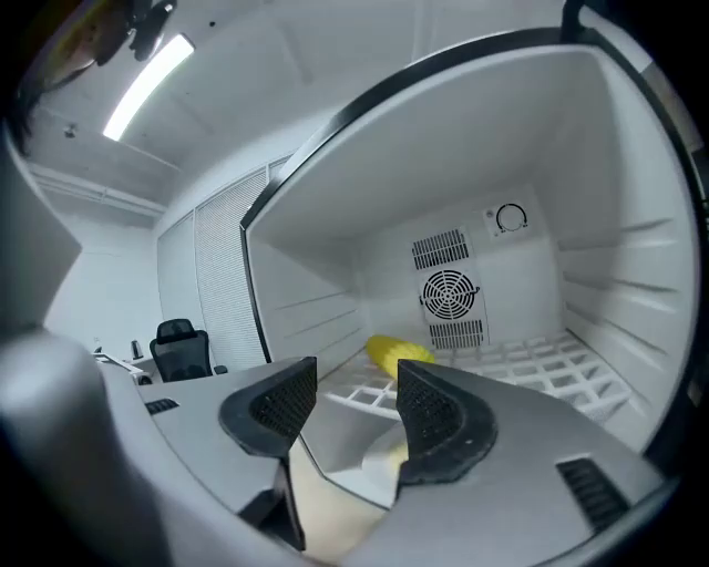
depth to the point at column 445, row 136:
9.3 cm
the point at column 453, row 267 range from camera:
23.7 cm
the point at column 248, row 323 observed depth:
132.5 cm
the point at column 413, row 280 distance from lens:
27.9 cm
